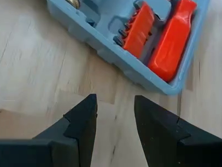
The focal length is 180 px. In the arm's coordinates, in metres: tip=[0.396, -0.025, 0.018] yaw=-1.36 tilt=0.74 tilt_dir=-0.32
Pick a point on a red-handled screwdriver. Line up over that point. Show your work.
Red-handled screwdriver: pixel (171, 35)
Going straight down, the gripper lands at: (97, 105)
Gap right in the image ~ 0.056 m
Gap up in the image ~ 0.057 m
Image right, in the arm's axes = (cos(yaw), sin(yaw)) = (cos(-1.36), sin(-1.36)) = (0.209, -0.978)
Image up, in the arm's axes = (-sin(yaw), cos(yaw)) = (0.978, 0.209)
Move = gap right * image right + gap up * image up = 0.056 * (0.209, -0.978) + 0.057 * (0.978, 0.209) = (0.067, -0.043) m
Goal = tip + move = (0.396, -0.025) + (0.067, -0.043) = (0.463, -0.068) m
Distance to move = sqrt(0.067**2 + (-0.043)**2) = 0.080 m
Lined up already (within 0.02 m)? 0.080 >= 0.02, so no
